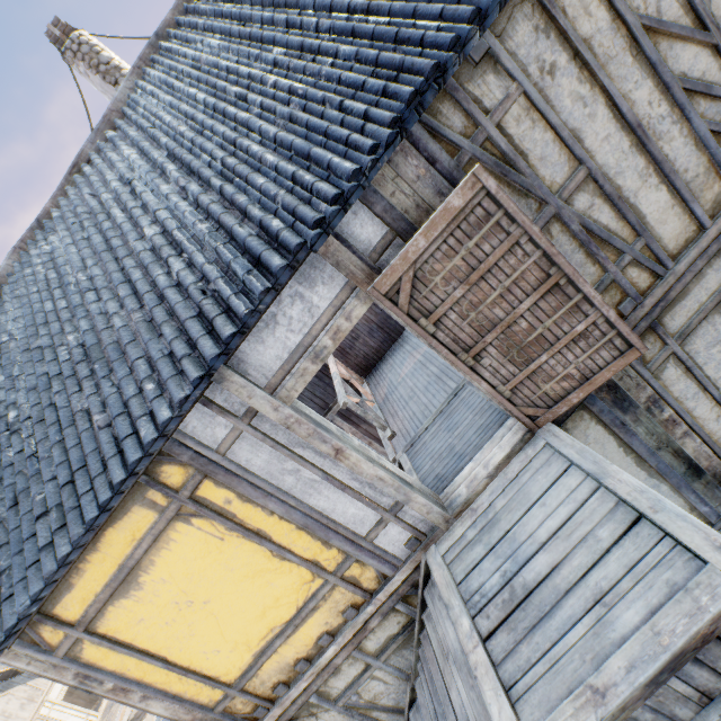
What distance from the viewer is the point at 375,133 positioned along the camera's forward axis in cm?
223

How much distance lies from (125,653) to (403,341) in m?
6.69

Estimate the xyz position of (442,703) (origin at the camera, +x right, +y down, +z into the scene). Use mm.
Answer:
(754, 3169, 3330)

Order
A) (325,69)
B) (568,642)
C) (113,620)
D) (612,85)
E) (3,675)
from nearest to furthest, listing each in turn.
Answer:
(568,642), (325,69), (612,85), (113,620), (3,675)

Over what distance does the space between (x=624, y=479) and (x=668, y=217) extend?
2.45 metres

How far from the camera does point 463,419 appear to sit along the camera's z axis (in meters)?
4.85

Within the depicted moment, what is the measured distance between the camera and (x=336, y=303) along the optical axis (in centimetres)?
304

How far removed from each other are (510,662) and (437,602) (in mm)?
1043

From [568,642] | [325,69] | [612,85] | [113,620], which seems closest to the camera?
[568,642]

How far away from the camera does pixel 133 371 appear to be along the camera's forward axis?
114 inches

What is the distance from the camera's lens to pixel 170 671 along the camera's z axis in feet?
12.6

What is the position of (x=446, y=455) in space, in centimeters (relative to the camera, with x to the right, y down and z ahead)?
(112, 123, 467)

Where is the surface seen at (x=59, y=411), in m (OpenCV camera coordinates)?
(-2.67, 0.45, 3.19)

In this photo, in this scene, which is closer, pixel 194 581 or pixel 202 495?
pixel 202 495

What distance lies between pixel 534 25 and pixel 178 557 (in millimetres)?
5457

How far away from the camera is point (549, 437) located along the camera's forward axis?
340cm

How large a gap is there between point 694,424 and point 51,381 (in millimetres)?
6656

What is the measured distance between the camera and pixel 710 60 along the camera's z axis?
300 centimetres

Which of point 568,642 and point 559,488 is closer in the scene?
point 568,642

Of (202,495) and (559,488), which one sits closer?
(559,488)

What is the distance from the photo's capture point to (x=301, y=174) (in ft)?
8.02

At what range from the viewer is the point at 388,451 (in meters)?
5.84

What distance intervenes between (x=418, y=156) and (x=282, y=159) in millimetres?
1058
